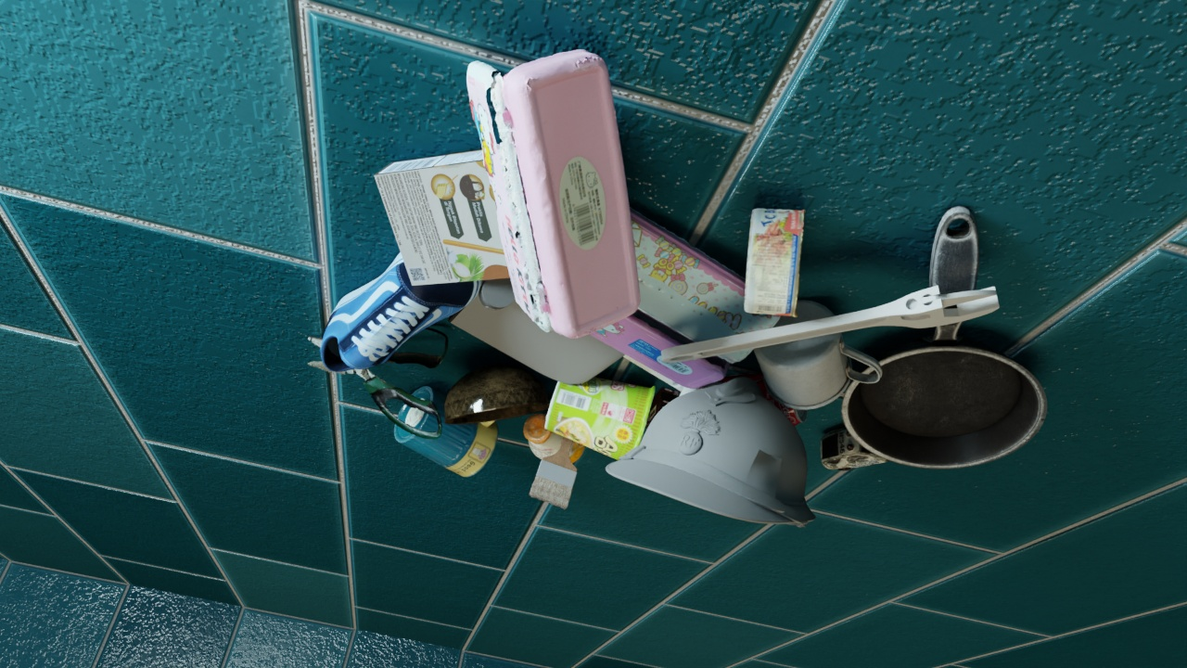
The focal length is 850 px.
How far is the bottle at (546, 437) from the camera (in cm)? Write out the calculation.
Edge pixels: (525, 420), (577, 461)
Actual span ≈ 8.1 cm
Span in pixels = √((577 - 525)² + (461 - 420)²) = 66 px
Distance = focal length × actual span / span in pixels = 850 × 8.1 / 66 = 104.3 cm
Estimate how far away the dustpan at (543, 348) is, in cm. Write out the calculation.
Edge pixels: (474, 298), (602, 372)
Actual span ≈ 15.5 cm
Span in pixels = √((602 - 474)² + (372 - 298)²) = 148 px
Distance = focal length × actual span / span in pixels = 850 × 15.5 / 148 = 89.0 cm
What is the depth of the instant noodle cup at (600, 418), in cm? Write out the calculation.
Edge pixels: (550, 400), (647, 425)
Actual span ≈ 11.4 cm
Span in pixels = √((647 - 550)² + (425 - 400)²) = 100 px
Distance = focal length × actual span / span in pixels = 850 × 11.4 / 100 = 96.9 cm
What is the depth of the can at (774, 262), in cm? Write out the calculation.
Edge pixels: (779, 209), (769, 315)
Actual span ≈ 8.6 cm
Span in pixels = √((779 - 769)² + (315 - 209)²) = 106 px
Distance = focal length × actual span / span in pixels = 850 × 8.6 / 106 = 69.0 cm
